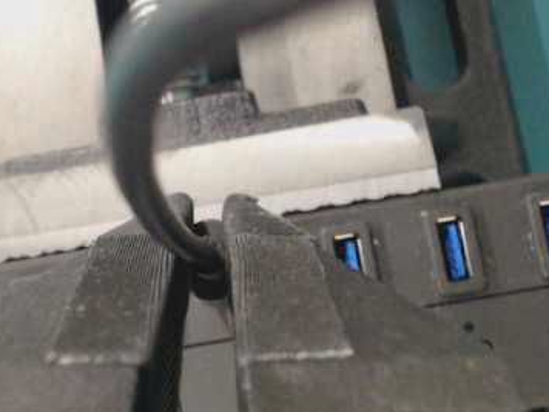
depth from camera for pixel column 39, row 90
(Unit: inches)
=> It's roughly 9.0 inches from the lens.
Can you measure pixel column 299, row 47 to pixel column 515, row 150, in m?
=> About 0.060 meters apart.
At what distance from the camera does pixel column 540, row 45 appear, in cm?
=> The depth is 26.2 centimeters.
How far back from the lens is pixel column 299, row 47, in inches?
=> Roughly 9.1 inches from the viewpoint.
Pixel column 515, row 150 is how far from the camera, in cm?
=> 24.7 centimeters.
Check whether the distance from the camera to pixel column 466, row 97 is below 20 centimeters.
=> no
